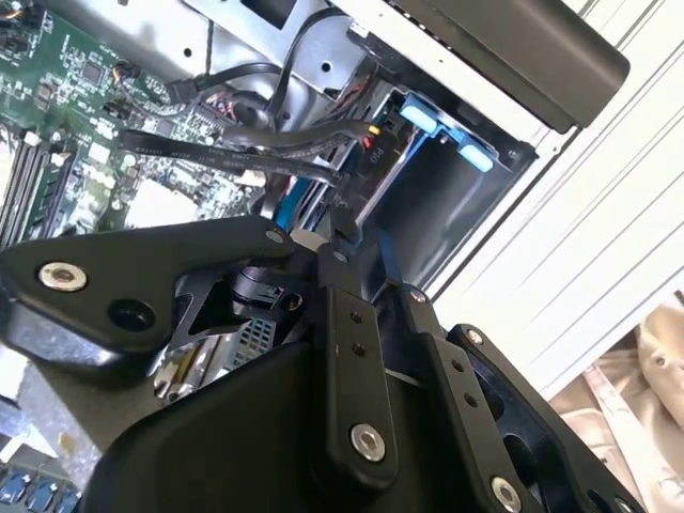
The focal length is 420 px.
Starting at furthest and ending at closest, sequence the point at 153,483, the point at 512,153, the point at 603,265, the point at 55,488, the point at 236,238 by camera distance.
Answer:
the point at 603,265
the point at 55,488
the point at 512,153
the point at 236,238
the point at 153,483

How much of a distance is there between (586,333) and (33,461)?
20.05 inches

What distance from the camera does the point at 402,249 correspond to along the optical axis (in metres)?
0.27

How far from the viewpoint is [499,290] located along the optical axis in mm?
402

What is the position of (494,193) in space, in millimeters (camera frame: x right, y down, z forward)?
(73, -29, 200)

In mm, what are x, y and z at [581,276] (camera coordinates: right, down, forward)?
(227, 19, 395)

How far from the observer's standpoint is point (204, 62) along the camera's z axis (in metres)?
0.31

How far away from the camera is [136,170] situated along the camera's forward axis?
0.33m

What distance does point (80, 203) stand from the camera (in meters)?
0.34

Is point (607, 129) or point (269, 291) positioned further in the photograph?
point (607, 129)

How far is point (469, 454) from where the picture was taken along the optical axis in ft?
0.22

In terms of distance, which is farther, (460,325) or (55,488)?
(55,488)

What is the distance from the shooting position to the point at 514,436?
96mm

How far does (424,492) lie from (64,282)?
0.07 meters

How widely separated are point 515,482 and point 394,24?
0.492 feet

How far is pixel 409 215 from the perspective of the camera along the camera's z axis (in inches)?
11.11

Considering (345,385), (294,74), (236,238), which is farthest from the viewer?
(294,74)

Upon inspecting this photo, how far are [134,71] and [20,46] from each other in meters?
0.08

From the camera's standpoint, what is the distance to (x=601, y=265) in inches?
15.36

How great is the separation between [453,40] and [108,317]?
15.1 cm

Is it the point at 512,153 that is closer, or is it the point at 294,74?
the point at 512,153

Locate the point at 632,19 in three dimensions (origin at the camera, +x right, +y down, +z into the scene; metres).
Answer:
(0.209, -0.170, 0.301)
